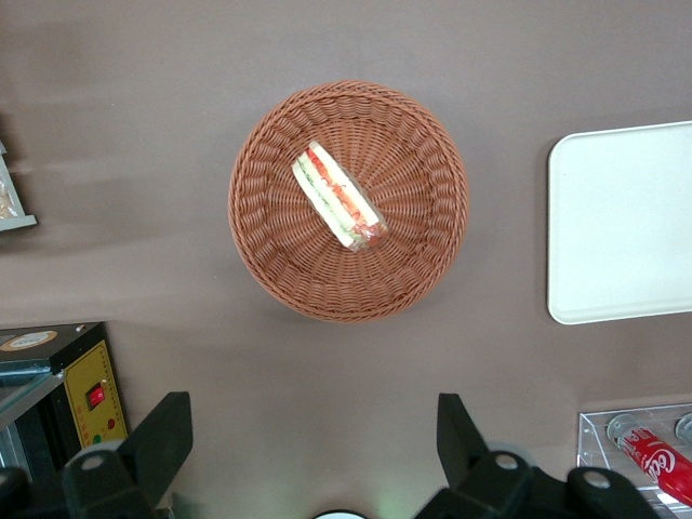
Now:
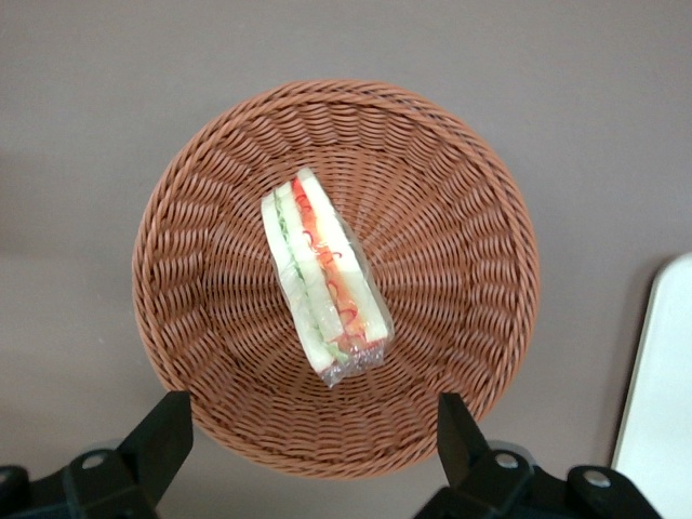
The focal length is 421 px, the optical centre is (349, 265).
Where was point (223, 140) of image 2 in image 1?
[262, 137]
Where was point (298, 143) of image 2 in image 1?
[305, 126]
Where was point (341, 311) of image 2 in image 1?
[352, 215]
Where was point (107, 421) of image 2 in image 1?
[231, 323]
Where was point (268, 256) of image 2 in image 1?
[304, 199]
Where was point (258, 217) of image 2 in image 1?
[292, 177]
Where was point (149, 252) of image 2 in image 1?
[237, 212]
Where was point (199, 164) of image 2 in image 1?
[252, 155]
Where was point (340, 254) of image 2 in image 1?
[344, 185]
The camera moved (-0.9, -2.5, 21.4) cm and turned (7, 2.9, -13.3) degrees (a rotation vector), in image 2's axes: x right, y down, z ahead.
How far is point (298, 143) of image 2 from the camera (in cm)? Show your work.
In image 1: (305, 126)
Lens distortion: small
Without the rotation = (305, 126) rotated by (-7, -2.9, 13.3) degrees = (312, 172)
Shift in y = 172 − 143 = 29 px
Pixels from centre = 172 − 265 = -93 px
Depth = (focal length × move down − pixels from centre × move ahead) ÷ shift = (421 × (-2.5) − (-93) × 21.4) ÷ 29 = (-1052.5 − (-1990.2)) ÷ 29 = 937.7 ÷ 29 = 32.3 cm
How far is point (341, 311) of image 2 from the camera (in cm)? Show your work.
In image 1: (352, 215)
Lens distortion: small
Without the rotation = (352, 215) rotated by (-7, -2.9, 13.3) degrees = (336, 266)
Shift in y = 266 − 311 = -45 px
Pixels from centre = 266 − 265 = 1 px
Depth = (focal length × move down − pixels from centre × move ahead) ÷ shift = (421 × (-2.5) − 1 × 21.4) ÷ (-45) = (-1052.5 − 21.4) ÷ (-45) = -1073.9 ÷ (-45) = 23.9 cm
